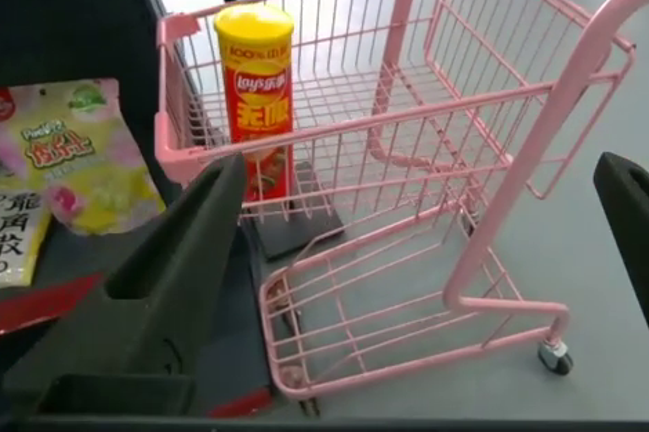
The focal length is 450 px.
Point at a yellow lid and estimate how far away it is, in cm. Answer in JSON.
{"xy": [254, 24], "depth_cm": 40.7}
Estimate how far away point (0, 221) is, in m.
0.612
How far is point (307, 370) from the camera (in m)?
0.931
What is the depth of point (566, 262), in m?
1.214
